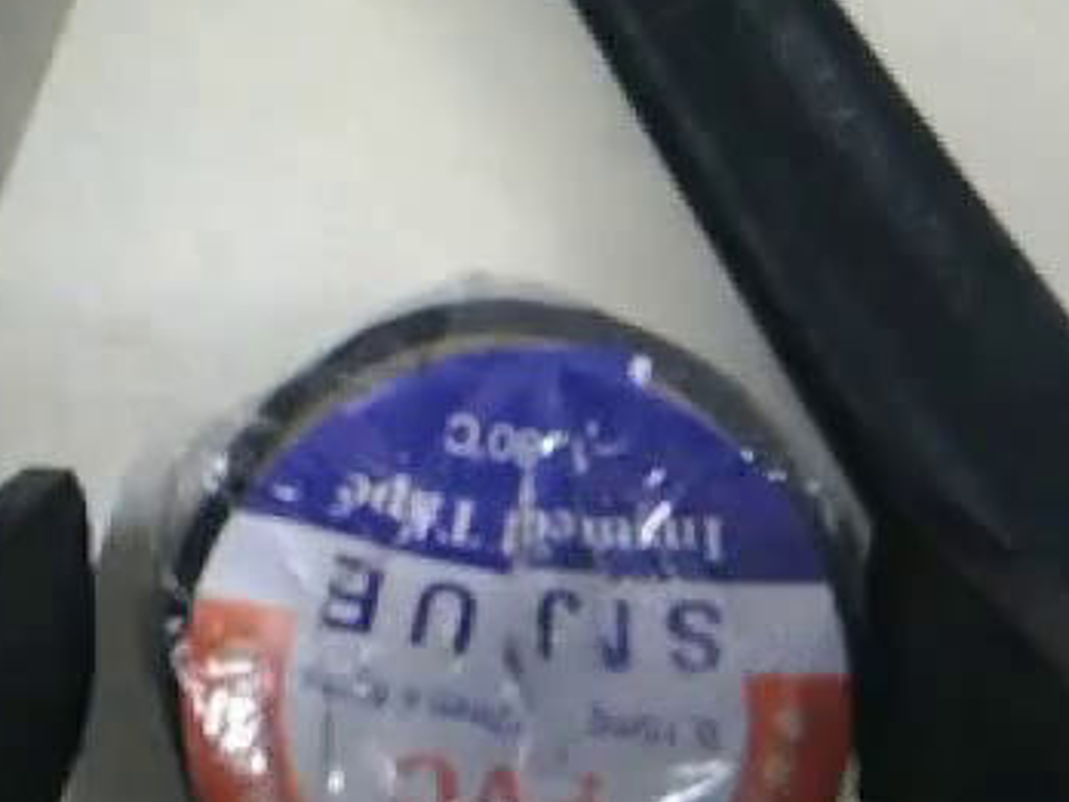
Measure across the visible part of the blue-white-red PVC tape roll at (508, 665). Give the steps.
Actual size ≈ 4.9 cm
Edges: (158, 656), (852, 656)
Apparent size = 852 - 158 = 694 px
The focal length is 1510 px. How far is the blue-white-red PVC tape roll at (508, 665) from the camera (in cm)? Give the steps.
Distance from the camera = focal length × actual size / apparent size = 1510 × 4.9 / 694 = 10.7 cm
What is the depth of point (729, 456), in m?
0.109
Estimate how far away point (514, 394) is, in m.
0.109
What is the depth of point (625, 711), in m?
0.104
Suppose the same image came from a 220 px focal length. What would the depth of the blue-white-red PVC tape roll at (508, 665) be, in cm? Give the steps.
Distance from the camera = focal length × actual size / apparent size = 220 × 4.9 / 694 = 1.6 cm
